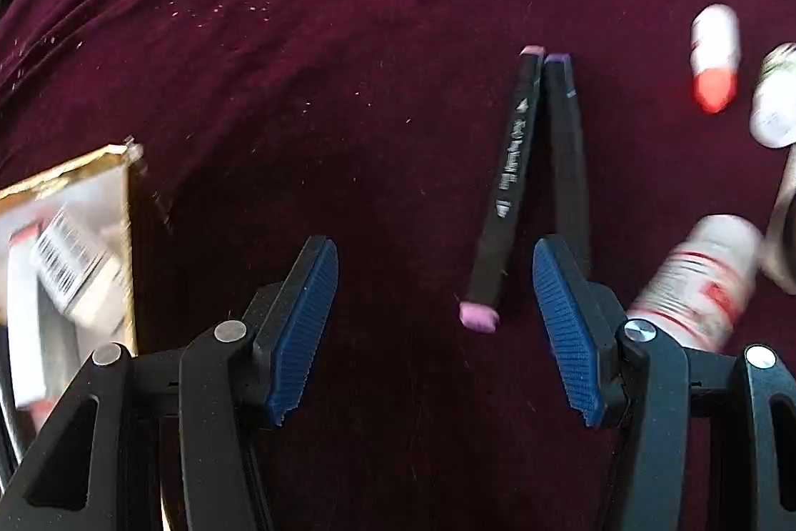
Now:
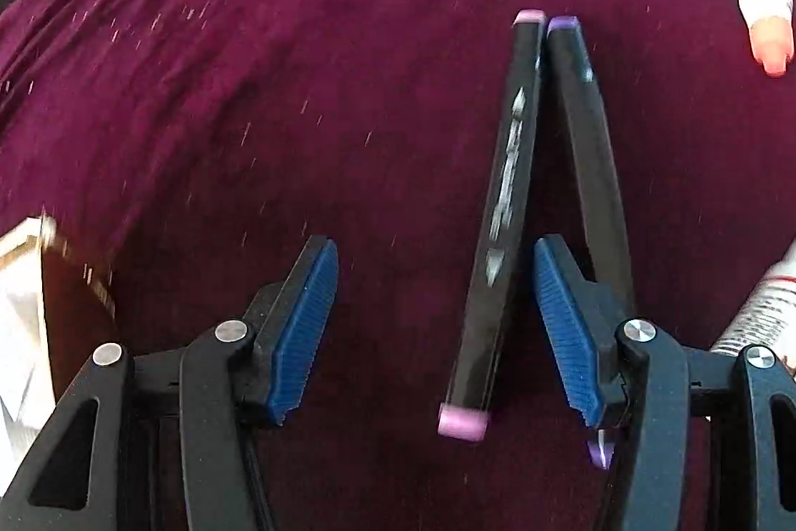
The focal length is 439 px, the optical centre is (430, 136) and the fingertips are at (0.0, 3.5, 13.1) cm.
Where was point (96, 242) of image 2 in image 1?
[159, 175]
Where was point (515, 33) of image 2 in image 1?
[521, 61]
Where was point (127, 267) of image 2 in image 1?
[188, 200]
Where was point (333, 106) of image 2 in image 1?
[379, 96]
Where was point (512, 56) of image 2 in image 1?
[518, 79]
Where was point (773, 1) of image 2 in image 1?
[722, 56]
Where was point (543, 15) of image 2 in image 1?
[543, 50]
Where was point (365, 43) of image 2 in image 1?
[406, 54]
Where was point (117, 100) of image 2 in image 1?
[179, 67]
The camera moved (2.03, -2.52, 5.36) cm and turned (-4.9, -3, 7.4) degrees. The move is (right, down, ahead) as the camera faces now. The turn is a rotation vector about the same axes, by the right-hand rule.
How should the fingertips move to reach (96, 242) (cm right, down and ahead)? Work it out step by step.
Same point in image 1: (159, 175)
Lens distortion: too large to triangulate
Depth ≈ 15.2 cm
Right of the camera ≈ -15.1 cm
Down from the camera ≈ 4.8 cm
From the fingertips = (right, down, depth) - fingertips = (-15.1, 4.8, 15.2) - (0.0, 3.5, 13.1) = (-15.1, 1.3, 2.1) cm
Is that point where the fingertips would close? no
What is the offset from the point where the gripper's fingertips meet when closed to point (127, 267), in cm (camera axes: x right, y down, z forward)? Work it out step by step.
Same point in image 1: (188, 200)
Lens distortion: too large to triangulate
Depth ≈ 14.3 cm
Right of the camera ≈ -12.4 cm
Down from the camera ≈ 5.4 cm
From the fingertips = (right, down, depth) - fingertips = (-12.4, 5.4, 14.3) - (0.0, 3.5, 13.1) = (-12.4, 1.9, 1.2) cm
Is that point where the fingertips would close? no
